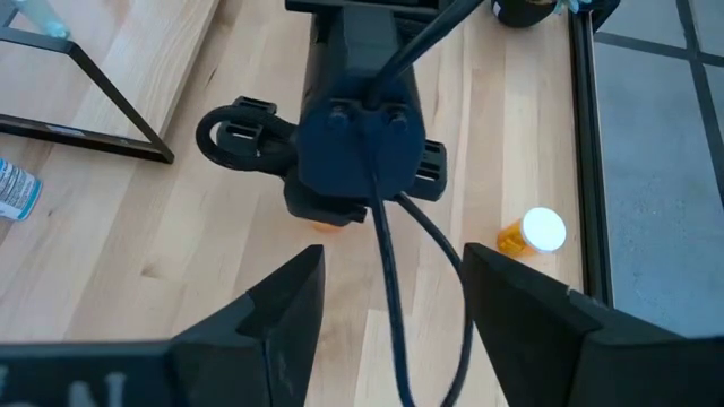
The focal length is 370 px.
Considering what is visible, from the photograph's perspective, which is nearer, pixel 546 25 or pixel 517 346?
pixel 517 346

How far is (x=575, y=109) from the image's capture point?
19.82 inches

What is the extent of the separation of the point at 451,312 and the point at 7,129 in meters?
0.528

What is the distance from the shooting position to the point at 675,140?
163.7 cm

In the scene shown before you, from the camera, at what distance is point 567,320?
0.062 meters

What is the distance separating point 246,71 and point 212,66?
1.72 inches

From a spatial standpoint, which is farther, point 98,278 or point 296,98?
point 296,98

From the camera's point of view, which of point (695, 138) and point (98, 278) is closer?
point (98, 278)

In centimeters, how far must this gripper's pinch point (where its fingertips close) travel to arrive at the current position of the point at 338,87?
7.6

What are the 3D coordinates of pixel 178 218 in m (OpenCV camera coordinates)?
(-0.199, 0.020, 0.391)

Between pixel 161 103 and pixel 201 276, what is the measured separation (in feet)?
0.624

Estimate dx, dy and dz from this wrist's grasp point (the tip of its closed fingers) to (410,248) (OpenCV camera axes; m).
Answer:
(0.043, 0.035, 0.300)

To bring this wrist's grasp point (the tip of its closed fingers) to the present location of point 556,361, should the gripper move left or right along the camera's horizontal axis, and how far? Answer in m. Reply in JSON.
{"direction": "right", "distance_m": 0.024}

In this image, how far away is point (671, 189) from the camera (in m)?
1.542

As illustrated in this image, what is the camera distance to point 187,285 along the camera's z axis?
1.209 feet

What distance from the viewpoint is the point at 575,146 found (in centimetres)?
48.2

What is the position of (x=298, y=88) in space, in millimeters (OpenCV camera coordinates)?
(-82, -143, 464)

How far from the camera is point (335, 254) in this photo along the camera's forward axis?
15.63 inches

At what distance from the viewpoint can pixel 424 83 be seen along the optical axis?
48.9cm

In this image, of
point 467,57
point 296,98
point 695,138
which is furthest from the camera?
point 695,138

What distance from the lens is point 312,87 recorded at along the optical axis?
0.522ft

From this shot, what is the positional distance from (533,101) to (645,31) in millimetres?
1990

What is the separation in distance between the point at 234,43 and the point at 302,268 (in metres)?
0.477

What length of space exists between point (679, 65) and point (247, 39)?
225.1 cm

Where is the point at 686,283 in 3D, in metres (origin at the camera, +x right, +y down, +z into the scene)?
(1.264, 0.324, 1.400)

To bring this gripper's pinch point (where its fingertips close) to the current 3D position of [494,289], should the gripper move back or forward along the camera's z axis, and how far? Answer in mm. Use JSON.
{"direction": "back", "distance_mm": 24}

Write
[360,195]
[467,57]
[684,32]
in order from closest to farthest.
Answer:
[360,195], [467,57], [684,32]
